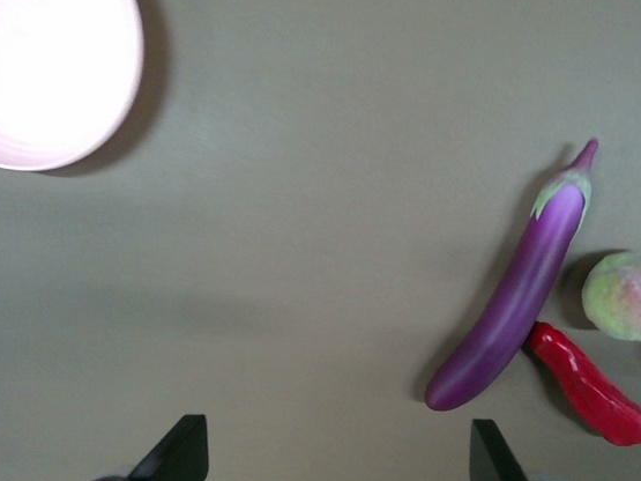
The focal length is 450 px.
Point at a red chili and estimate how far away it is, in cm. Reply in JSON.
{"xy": [601, 404], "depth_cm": 36.7}
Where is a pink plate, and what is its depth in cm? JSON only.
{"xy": [67, 47], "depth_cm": 34.9}
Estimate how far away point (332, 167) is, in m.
0.370
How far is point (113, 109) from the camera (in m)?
0.347
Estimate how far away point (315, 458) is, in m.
0.423
